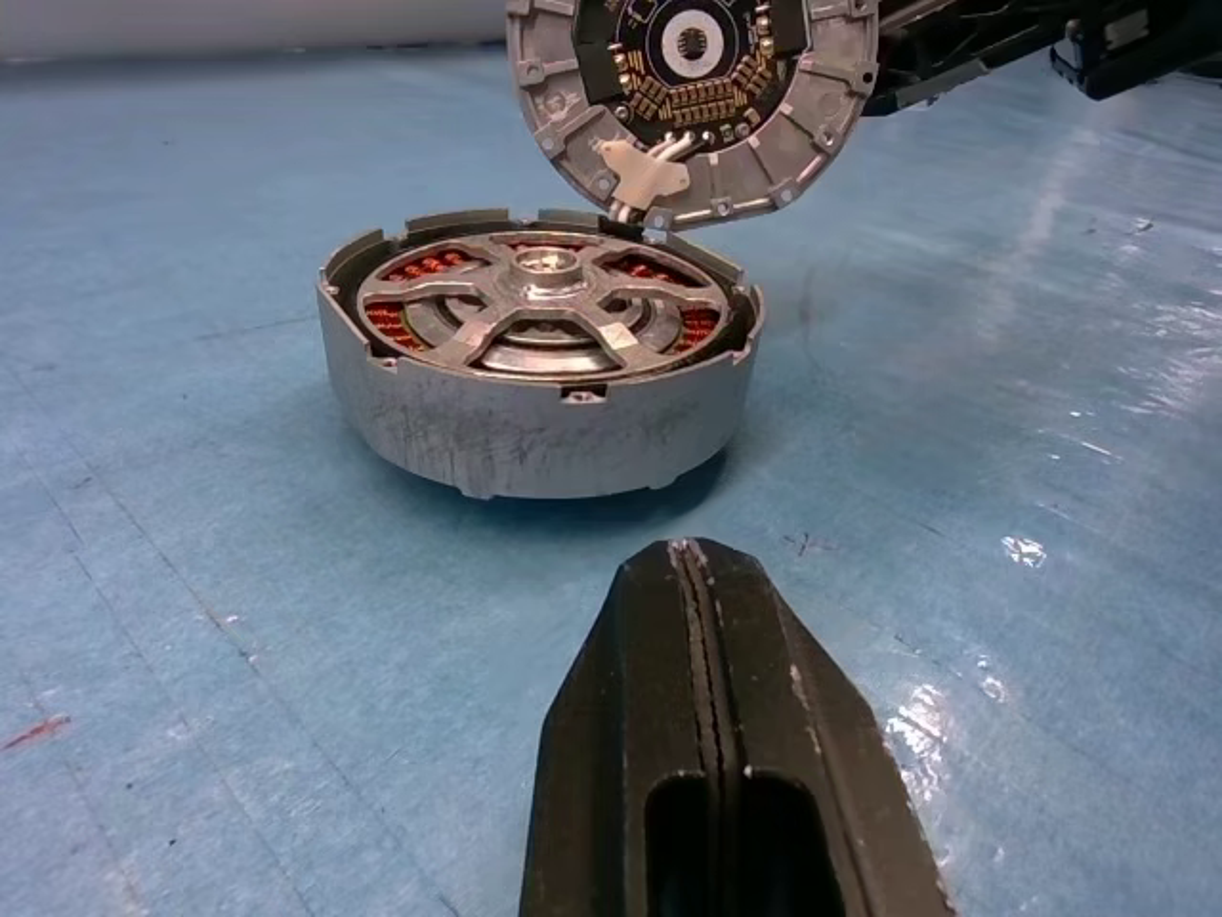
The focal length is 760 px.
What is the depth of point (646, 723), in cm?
6.5
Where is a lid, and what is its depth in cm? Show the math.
Location: (690, 113)
Edges: (526, 114), (860, 114)
Span in pixels = 860 - 526 = 334 px
Actual span ≈ 7.2 cm
Distance = focal length × actual span / span in pixels = 760 × 7.2 / 334 = 16.4 cm
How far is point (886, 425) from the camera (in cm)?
18.6
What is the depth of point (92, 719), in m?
0.107
